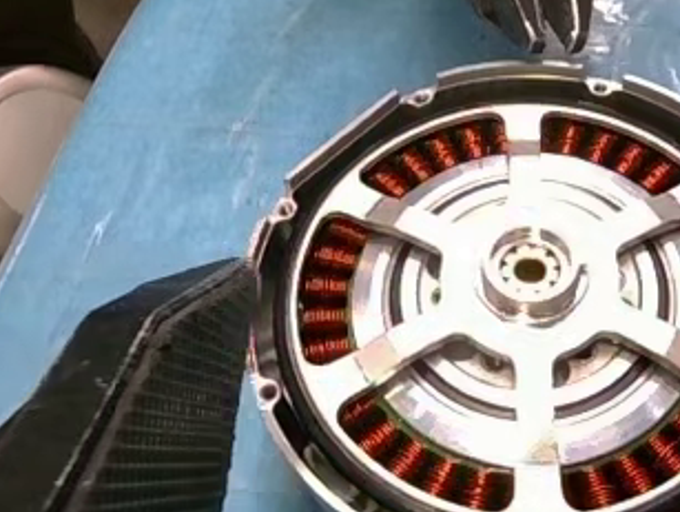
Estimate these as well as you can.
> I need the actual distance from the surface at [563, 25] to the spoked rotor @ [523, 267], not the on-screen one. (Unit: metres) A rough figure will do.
Approximately 0.05 m.
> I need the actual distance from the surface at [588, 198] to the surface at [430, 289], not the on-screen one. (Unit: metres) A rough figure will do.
Approximately 0.03 m.
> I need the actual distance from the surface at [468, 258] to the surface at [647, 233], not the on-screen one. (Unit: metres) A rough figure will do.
Approximately 0.03 m.
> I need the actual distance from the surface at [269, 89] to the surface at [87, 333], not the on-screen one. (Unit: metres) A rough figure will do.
Approximately 0.17 m.
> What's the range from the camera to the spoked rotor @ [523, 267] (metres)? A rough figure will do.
Approximately 0.14 m.
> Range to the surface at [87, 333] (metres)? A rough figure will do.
Approximately 0.08 m.
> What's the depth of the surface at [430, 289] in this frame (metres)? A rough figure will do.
Approximately 0.15 m.
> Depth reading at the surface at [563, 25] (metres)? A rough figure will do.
Approximately 0.17 m.
